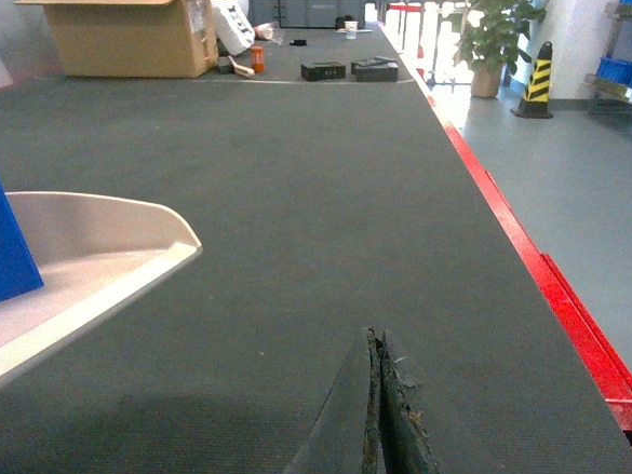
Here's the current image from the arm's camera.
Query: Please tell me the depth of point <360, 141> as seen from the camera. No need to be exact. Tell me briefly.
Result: In this image, the depth of point <360, 141> is roughly 90 centimeters.
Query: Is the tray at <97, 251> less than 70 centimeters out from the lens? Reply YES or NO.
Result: YES
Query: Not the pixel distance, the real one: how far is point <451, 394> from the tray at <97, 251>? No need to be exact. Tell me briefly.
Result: distance from point <451, 394> to the tray at <97, 251> is roughly 30 centimeters
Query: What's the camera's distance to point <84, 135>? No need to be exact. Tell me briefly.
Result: Seen from the camera, point <84, 135> lies at a depth of 95 centimeters.
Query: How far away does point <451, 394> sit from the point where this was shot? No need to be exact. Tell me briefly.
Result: The range from the camera to point <451, 394> is 35 centimeters.
